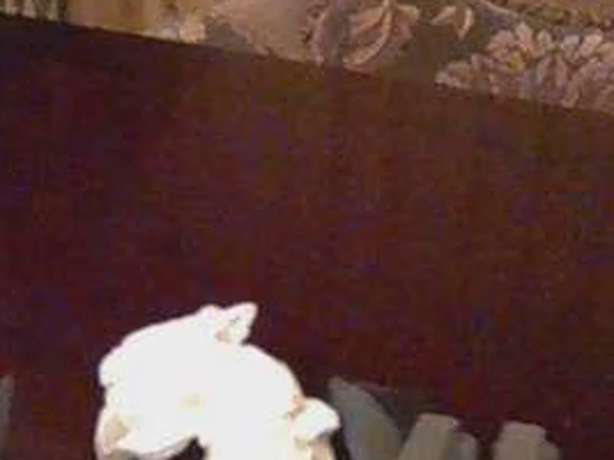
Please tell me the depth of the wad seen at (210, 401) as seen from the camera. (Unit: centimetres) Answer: 21.8 cm.
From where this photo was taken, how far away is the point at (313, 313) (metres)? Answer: 0.313 m.
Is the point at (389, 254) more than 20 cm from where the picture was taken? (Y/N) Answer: Y.
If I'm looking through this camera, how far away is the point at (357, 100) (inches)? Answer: 19.9 in.
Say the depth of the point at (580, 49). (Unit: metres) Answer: 1.395 m.
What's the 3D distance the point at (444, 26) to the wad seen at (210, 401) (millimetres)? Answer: 1283 mm.
